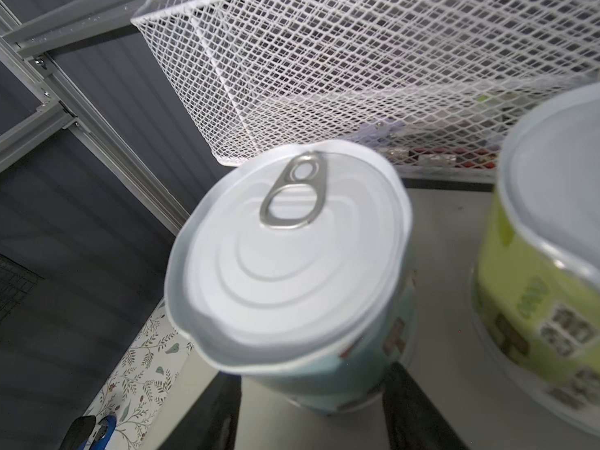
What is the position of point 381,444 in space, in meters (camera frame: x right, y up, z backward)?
(0.028, -0.071, -0.094)

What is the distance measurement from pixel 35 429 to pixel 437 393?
757mm

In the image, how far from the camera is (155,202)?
0.666 meters

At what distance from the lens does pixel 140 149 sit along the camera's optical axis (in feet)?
1.854

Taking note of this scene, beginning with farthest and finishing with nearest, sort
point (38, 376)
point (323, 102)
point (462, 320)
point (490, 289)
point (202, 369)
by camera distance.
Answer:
1. point (38, 376)
2. point (323, 102)
3. point (202, 369)
4. point (462, 320)
5. point (490, 289)

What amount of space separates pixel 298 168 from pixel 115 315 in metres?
0.694

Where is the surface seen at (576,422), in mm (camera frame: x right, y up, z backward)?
(82, -55, -78)

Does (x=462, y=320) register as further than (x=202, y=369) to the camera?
No

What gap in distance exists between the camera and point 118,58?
39.5cm

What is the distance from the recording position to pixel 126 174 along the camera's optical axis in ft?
1.982

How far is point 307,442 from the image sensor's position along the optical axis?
0.102 m

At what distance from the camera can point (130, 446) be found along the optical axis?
18.97 inches

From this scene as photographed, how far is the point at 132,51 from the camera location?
0.373 metres

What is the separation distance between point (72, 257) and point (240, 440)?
0.605 m

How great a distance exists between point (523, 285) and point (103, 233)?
2.297 ft

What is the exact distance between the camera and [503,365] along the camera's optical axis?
0.091 meters

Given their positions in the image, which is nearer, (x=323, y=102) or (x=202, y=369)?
(x=202, y=369)
